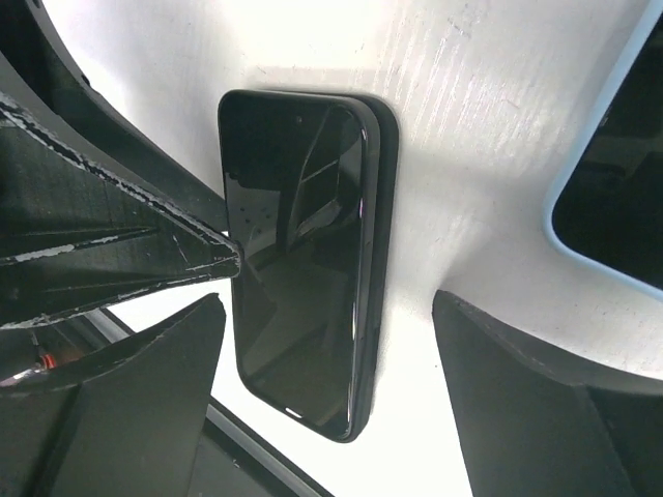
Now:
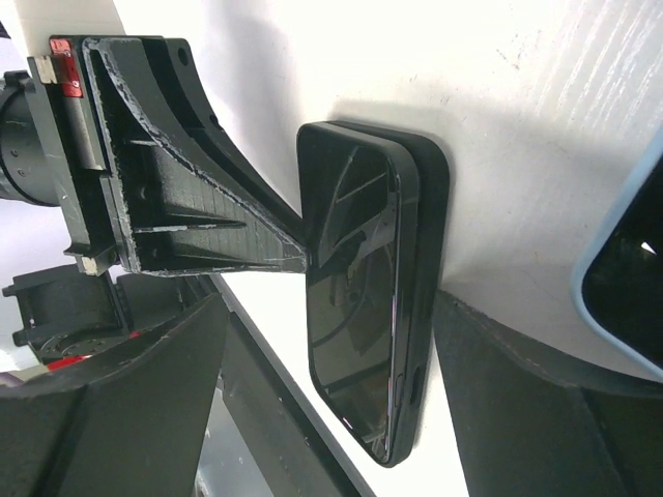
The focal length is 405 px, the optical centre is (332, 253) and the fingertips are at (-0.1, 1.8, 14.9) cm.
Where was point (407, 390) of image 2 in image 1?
[367, 355]
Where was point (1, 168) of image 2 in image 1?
out of view
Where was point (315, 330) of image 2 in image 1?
[245, 339]
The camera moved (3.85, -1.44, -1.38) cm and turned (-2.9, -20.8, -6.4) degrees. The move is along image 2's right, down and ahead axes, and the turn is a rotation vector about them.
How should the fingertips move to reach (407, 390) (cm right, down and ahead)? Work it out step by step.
Match in image 1: (367, 355)
Lens distortion: small
Corrected for the turn = (367, 355) rotated by (2.9, 20.8, 6.4) degrees = (513, 355)
Disparity in x = 513 - 407 = 106 px
Pixels from centre = 513 - 332 = 181 px
Depth = (focal length * move right - pixels from centre * move ahead) / disparity = (405 * 3.85 - 181 * (-1.38)) / 106 = (1559.25 - (-249.78)) / 106 = 1809.03 / 106 = 17.1 cm
Right of the camera = (x - centre x) * depth / focal length = (407 - 332) * 17.1 / 405 = 3.2 cm
Down from the camera = (y - centre y) * depth / focal length = (390 - 253) * 17.1 / 405 = 5.8 cm
From the fingertips = (right, down, depth) - fingertips = (3.2, 5.8, 17.1) - (-0.1, 1.8, 14.9) = (3.3, 4.0, 2.2) cm
Between the fingers? no
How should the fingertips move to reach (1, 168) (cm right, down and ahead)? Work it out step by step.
Match in image 1: out of view, so can't triangulate
Depth by eye: about 17.9 cm
Right of the camera: about -14.8 cm
Down from the camera: about -3.8 cm
From the fingertips = (right, down, depth) - fingertips = (-14.8, -3.8, 17.9) - (-0.1, 1.8, 14.9) = (-14.7, -5.6, 3.0) cm
Between the fingers? no
